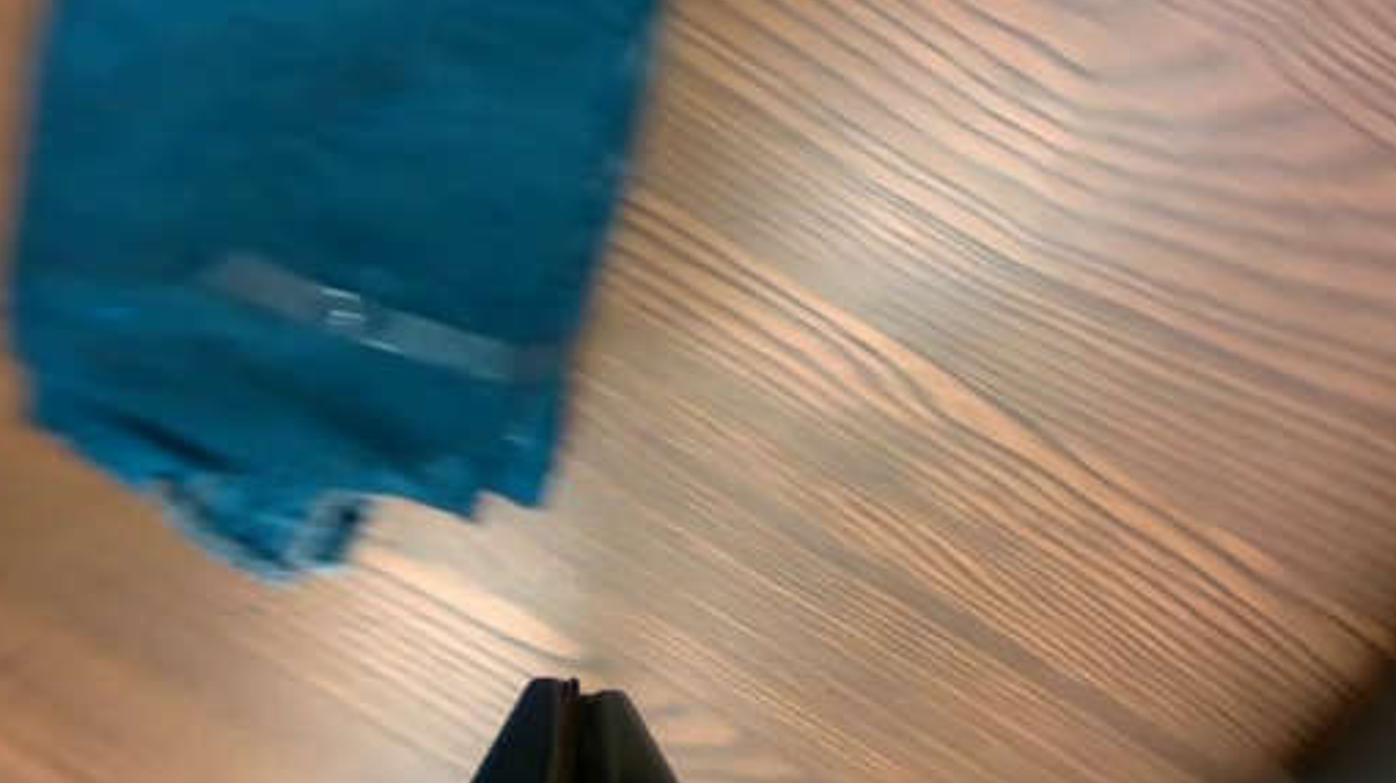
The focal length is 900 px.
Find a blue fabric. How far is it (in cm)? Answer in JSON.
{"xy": [339, 86], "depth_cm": 25.6}
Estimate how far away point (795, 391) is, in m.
0.31
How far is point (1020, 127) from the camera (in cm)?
27.7
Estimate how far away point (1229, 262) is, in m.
0.28
